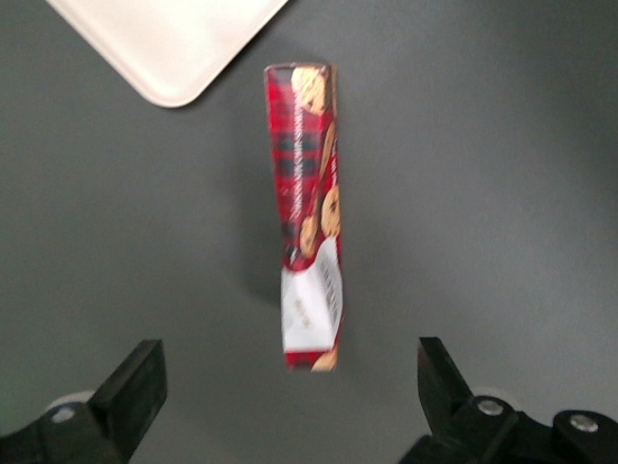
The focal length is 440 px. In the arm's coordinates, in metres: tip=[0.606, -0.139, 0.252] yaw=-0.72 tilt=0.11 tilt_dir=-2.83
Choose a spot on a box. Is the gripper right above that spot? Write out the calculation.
Box: pixel (307, 207)
Going straight down, the gripper lands at: (313, 216)
Error right in the image ≈ -0.004 m
Error up in the image ≈ 0.009 m
Image right, in the arm's axes = (cos(yaw), sin(yaw)) = (cos(-0.72), sin(-0.72)) = (0.752, -0.659)
Image up, in the arm's axes = (-sin(yaw), cos(yaw)) = (0.659, 0.752)
Move = error right * image right + error up * image up = -0.004 * (0.752, -0.659) + 0.009 * (0.659, 0.752) = (0.003, 0.009) m
New position = tip + move = (0.606, -0.139) + (0.003, 0.009) = (0.609, -0.130) m
Length of the move = sqrt(0.003^2 + 0.009^2) = 0.009 m
Lined up (within 0.02 m)? 0.009 < 0.02, so yes
